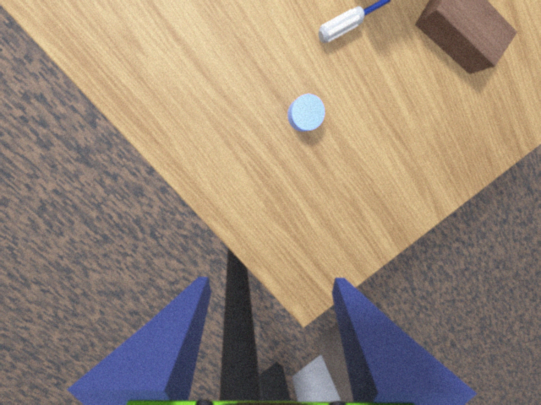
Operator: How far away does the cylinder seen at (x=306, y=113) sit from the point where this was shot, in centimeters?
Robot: 28 centimeters
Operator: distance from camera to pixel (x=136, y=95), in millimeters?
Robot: 268 millimeters
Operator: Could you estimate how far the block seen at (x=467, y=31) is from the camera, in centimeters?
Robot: 28 centimeters
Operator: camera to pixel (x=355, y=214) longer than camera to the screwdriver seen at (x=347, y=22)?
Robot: Yes
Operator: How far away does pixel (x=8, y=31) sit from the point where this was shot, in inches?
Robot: 35 inches
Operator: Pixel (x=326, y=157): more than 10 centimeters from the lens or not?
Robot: Yes
